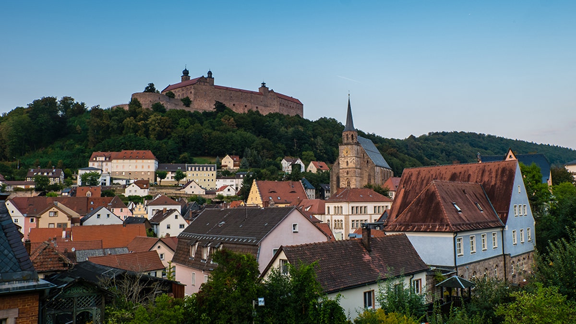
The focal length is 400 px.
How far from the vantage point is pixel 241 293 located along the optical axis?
31.8 feet

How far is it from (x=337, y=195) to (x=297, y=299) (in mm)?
42143

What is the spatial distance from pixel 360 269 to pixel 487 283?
4517 mm

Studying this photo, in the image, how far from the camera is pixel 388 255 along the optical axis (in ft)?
58.9

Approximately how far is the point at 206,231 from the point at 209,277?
48.9ft

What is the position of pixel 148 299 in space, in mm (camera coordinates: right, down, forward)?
(-4127, 4077, 11875)

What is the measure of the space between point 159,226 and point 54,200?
68.8 ft

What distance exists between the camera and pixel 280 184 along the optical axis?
70688 mm

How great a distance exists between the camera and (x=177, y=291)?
16109 millimetres

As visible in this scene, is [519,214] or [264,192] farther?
[264,192]

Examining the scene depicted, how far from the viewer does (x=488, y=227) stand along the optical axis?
22.8 m

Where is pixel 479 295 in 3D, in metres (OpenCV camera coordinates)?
(6.61, 4.62, 13.84)

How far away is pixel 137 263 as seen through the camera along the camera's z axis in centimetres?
2647

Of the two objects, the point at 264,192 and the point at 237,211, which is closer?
the point at 237,211

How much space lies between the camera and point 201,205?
77938 millimetres

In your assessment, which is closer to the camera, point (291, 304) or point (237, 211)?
point (291, 304)

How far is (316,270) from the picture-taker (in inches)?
569

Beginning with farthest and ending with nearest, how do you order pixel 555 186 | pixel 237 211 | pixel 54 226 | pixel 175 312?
1. pixel 54 226
2. pixel 555 186
3. pixel 237 211
4. pixel 175 312

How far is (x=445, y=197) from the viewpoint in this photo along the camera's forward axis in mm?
22594

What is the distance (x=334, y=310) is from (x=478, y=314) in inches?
194

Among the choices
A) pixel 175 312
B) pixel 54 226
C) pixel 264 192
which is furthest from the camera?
pixel 264 192

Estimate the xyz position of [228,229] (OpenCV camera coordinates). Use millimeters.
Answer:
(-3453, 3883, 23188)

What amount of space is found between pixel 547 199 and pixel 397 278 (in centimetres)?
2375
